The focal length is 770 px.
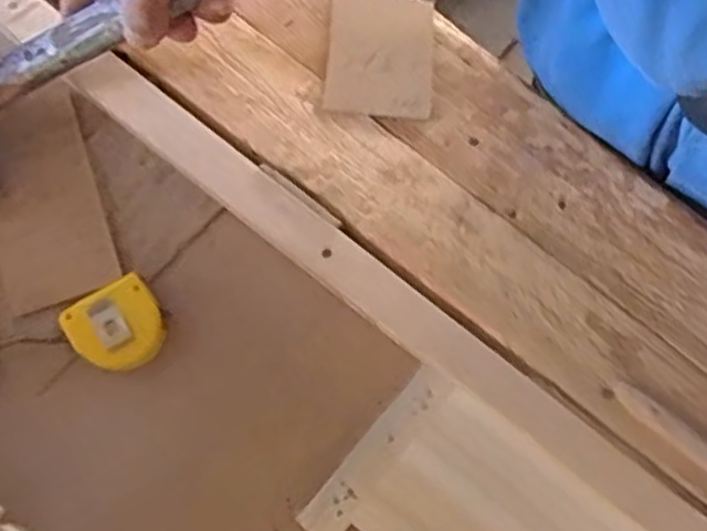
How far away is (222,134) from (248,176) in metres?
0.037

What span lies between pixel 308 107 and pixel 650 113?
0.233m

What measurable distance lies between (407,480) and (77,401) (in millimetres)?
220

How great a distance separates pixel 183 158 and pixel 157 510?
229 millimetres

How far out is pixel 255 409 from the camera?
1.785 ft

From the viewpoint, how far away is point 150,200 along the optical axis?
58.5 centimetres

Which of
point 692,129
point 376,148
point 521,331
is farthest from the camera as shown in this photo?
point 376,148

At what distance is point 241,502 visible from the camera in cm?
53.3

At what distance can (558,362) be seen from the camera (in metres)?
0.482

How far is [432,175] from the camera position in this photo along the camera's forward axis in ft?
1.784

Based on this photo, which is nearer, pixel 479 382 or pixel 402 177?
pixel 479 382

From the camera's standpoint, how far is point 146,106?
1.878 ft

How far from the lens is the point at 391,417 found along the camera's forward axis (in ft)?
1.674

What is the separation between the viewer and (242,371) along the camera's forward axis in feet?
1.798

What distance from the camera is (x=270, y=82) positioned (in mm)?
574

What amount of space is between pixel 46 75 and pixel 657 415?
44.4 centimetres

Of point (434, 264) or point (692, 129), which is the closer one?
point (692, 129)

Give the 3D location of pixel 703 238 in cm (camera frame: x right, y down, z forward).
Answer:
(25.0, -2.1, 51.9)

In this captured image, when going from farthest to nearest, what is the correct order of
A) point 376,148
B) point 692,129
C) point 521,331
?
point 376,148 > point 521,331 > point 692,129

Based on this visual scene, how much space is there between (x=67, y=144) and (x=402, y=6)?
253 millimetres

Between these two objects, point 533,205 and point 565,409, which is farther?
point 533,205

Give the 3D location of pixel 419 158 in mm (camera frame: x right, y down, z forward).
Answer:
(49, -73, 550)

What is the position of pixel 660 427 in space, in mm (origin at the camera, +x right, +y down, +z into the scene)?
(194, 102, 457)
